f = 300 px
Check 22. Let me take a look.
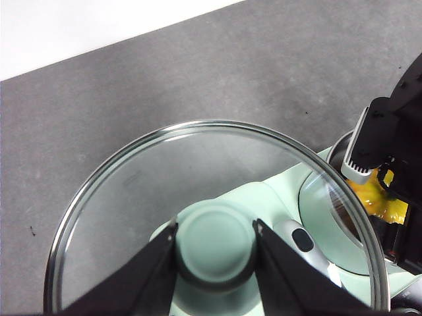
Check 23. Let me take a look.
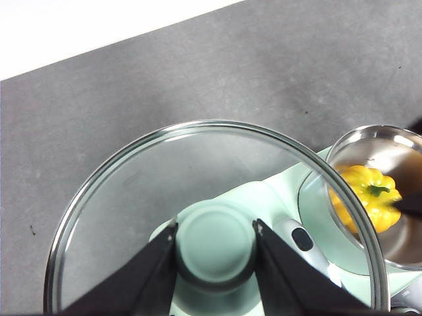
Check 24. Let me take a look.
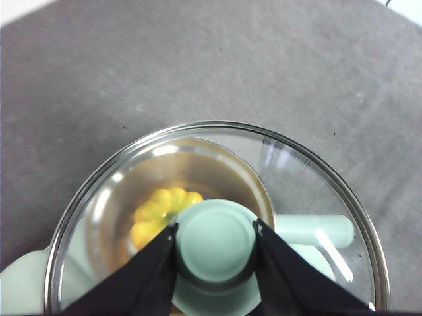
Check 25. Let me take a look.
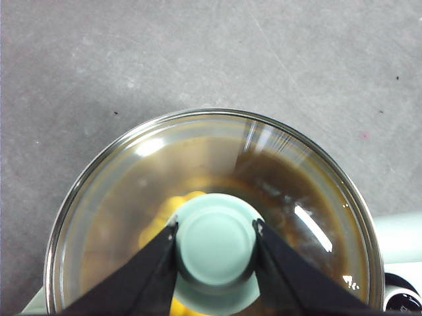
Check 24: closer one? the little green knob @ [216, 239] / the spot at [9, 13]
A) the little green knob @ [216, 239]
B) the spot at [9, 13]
A

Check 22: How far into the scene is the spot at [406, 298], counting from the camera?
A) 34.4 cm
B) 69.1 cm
A

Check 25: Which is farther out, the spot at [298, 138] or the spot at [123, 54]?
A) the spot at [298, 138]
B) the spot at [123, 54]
B

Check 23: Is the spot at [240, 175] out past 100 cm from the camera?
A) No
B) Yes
A

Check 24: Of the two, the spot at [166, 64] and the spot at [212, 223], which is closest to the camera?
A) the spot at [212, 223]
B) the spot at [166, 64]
A

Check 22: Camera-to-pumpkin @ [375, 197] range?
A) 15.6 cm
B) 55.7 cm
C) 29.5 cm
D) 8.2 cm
C

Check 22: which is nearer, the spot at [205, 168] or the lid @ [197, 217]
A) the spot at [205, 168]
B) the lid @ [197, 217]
B

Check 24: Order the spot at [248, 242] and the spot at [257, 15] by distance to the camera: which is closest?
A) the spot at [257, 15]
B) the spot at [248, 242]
B

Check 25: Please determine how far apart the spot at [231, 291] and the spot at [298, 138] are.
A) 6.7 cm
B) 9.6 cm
B

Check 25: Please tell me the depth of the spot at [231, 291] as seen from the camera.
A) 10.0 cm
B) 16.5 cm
A

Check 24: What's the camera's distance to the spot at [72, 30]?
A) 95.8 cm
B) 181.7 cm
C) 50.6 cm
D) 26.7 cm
C

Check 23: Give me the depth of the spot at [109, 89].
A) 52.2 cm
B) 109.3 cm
A

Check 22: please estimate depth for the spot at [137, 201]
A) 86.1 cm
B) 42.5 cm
B

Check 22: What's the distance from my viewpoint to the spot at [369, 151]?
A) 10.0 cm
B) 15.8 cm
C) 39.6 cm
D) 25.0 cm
D

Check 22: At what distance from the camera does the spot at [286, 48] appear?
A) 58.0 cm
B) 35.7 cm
A

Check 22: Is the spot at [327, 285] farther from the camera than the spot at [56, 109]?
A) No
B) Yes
A

